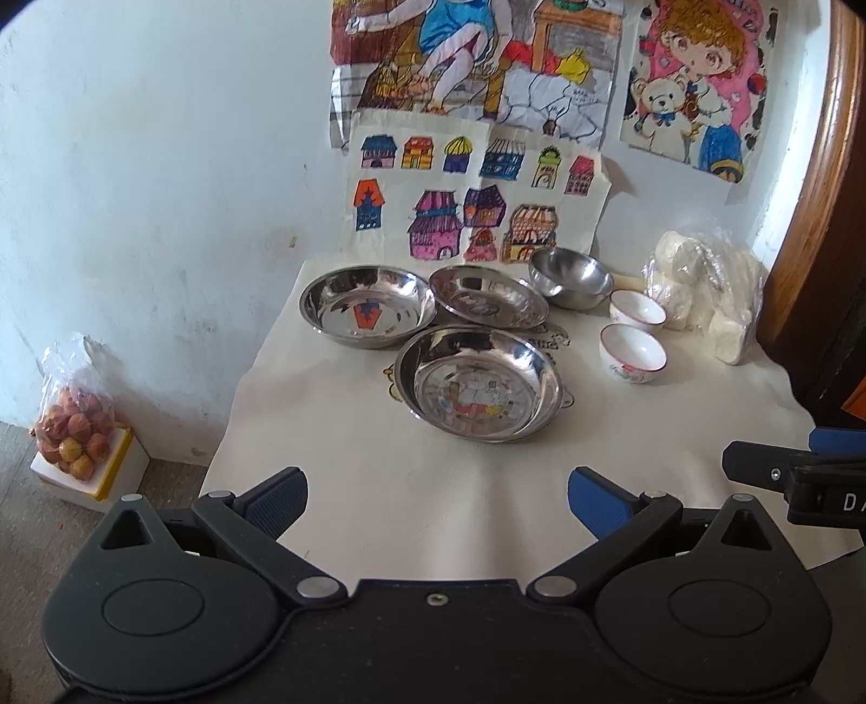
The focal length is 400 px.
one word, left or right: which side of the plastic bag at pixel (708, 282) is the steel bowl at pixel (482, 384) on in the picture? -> left
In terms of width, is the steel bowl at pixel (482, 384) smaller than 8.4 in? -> yes
